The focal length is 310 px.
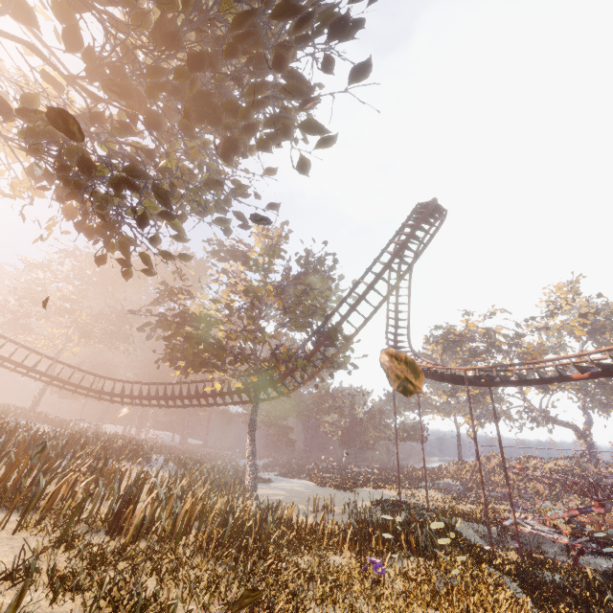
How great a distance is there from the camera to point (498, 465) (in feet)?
166

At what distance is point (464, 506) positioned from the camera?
97.0 ft

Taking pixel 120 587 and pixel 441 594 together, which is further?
pixel 441 594

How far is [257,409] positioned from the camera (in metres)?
22.5

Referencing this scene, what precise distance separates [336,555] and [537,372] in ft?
43.3

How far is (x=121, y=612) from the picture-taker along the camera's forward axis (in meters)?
4.11

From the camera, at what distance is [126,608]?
4.13 metres

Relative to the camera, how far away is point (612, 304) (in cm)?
4897

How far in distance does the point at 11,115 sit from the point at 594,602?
74.4ft

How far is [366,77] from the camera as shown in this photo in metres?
4.74

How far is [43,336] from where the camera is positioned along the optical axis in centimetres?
4341

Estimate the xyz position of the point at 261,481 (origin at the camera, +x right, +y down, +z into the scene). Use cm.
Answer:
(-466, 1790, 3139)

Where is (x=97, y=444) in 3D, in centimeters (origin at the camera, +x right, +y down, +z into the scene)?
(-1187, 785, 1739)

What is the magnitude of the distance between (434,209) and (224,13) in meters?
20.2

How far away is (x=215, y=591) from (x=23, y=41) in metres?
9.15

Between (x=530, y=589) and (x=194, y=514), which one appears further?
(x=530, y=589)

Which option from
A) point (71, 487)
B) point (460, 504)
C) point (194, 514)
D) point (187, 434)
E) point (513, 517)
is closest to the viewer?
point (194, 514)

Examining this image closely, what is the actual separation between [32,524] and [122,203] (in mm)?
7173

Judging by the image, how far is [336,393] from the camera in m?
73.9

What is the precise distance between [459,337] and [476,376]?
102ft

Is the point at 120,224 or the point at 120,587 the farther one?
the point at 120,224

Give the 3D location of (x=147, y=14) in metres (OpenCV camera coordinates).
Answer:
(-2.18, -4.01, 4.21)

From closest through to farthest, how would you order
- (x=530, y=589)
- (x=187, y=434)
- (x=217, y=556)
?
(x=217, y=556), (x=530, y=589), (x=187, y=434)
